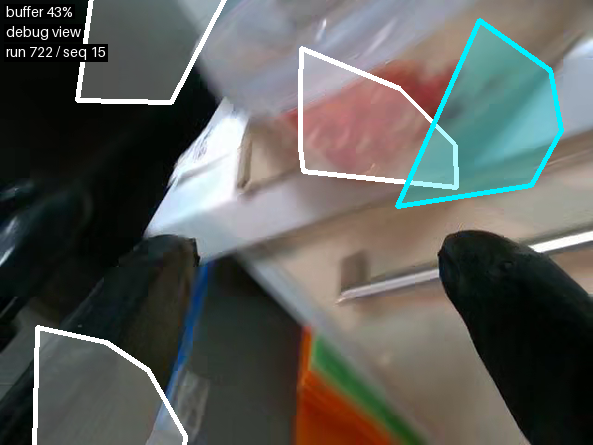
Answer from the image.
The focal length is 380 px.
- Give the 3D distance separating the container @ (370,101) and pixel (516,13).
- about 6 cm
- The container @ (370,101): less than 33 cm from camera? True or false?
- true
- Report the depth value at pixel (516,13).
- about 13 cm
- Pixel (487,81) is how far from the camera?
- about 14 cm
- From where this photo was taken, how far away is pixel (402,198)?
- about 18 cm
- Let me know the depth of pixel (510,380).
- about 7 cm
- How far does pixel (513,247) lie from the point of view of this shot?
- about 8 cm
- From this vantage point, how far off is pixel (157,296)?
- about 7 cm
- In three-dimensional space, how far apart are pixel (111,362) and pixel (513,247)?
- about 8 cm
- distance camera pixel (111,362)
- about 6 cm
